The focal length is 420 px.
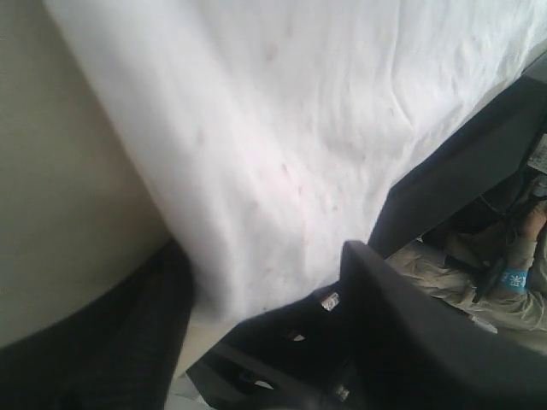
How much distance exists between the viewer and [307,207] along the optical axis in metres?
0.146

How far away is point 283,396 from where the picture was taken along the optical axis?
0.854 feet

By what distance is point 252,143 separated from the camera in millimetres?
116

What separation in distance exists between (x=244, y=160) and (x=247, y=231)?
20mm

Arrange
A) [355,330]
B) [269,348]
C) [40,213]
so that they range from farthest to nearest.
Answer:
1. [269,348]
2. [355,330]
3. [40,213]

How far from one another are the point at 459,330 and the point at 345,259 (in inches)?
1.81

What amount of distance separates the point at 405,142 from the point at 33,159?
0.153 m

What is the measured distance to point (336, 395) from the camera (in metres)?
0.244

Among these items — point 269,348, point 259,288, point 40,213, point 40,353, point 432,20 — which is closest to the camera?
point 40,353

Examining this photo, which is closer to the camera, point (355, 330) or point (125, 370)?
point (125, 370)

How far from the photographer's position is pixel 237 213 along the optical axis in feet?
0.363

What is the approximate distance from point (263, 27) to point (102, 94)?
0.149ft

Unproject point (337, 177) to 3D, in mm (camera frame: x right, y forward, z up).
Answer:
(25, 161, 3)

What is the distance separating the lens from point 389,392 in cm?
8.3

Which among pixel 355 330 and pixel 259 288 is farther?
pixel 259 288

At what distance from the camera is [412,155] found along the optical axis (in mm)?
239

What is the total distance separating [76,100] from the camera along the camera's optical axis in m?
0.080

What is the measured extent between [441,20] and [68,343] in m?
0.183

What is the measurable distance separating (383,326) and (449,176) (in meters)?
0.349

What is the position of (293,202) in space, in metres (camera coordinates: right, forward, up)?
(0.007, 0.137, -0.005)

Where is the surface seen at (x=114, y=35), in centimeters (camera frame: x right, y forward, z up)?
(-2.8, 7.4, 2.6)

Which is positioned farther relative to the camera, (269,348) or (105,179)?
(269,348)

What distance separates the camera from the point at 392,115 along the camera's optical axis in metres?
0.179
